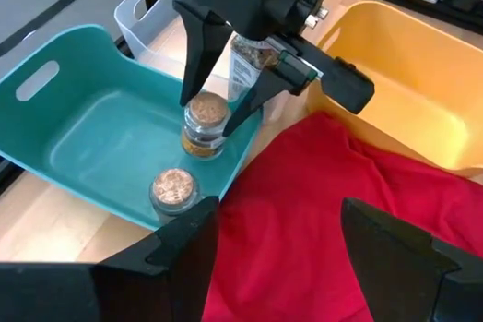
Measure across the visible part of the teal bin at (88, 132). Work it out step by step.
Real span ≈ 20.9 cm
Edge pixels: (13, 71), (227, 187)
Span in the image = √((227 − 13)² + (187 − 71)²) = 243 px
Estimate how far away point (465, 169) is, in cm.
25.9
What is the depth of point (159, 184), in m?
0.236
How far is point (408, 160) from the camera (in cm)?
29.2
